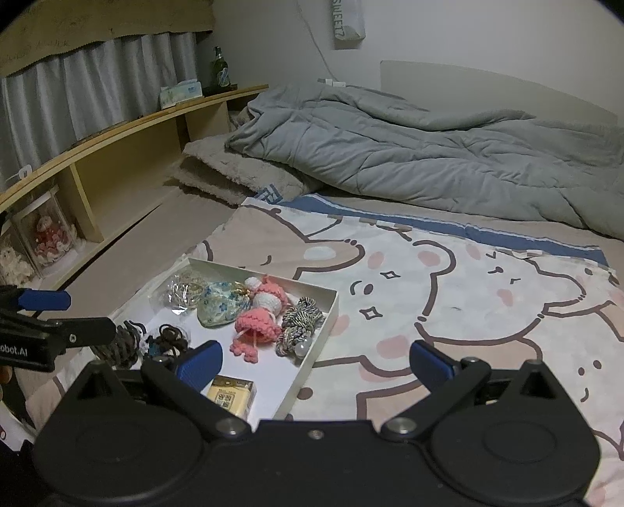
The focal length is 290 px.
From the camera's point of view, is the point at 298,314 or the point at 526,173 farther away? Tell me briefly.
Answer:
The more distant is the point at 526,173.
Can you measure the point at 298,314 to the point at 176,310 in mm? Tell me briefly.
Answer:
222 millimeters
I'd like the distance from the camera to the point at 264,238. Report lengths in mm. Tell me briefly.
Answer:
636 millimeters, roughly.
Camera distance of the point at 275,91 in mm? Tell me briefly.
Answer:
Roughly 927 millimeters.
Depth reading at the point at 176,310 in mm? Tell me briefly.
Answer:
Somewhere near 456 millimeters.
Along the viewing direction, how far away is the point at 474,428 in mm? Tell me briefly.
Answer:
It's roughly 50 millimeters from the lens.
